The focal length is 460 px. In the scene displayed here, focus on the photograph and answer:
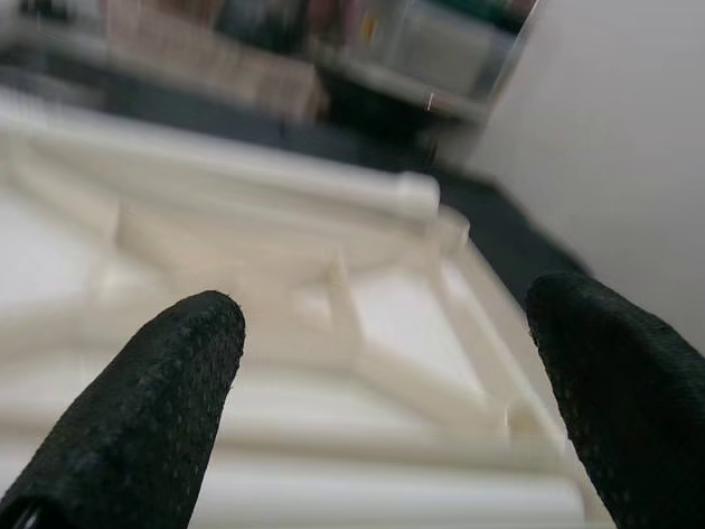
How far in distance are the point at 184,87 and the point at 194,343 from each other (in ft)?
2.875

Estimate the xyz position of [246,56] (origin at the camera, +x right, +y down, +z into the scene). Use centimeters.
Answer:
(-24.8, -48.7, 106.8)

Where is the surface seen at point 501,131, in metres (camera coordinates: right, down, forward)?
(0.294, -0.260, 0.892)

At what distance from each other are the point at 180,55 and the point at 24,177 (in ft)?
2.676

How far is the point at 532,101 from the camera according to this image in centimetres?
84.6

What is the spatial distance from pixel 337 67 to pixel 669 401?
96.7 cm

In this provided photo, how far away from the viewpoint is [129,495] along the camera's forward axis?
57mm

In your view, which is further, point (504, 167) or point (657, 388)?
point (504, 167)

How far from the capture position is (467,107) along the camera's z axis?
3.039 ft

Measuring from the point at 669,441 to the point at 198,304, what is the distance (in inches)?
3.13

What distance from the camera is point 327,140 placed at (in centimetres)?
83.3

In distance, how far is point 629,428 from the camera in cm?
6.9

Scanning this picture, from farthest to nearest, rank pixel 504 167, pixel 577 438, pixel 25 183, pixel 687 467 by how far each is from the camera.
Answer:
pixel 504 167
pixel 25 183
pixel 577 438
pixel 687 467

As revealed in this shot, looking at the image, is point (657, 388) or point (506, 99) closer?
point (657, 388)

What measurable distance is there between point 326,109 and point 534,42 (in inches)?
16.60

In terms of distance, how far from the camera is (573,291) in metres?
0.086

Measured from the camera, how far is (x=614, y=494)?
0.071 metres

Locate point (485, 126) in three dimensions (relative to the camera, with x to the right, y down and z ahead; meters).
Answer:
(0.273, -0.283, 0.933)

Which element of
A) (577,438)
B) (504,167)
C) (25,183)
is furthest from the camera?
(504,167)

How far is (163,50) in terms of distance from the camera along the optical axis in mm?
1025

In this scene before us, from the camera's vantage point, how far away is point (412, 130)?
93.6 cm

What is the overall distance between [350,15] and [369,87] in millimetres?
202

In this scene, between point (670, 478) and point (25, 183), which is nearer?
point (670, 478)
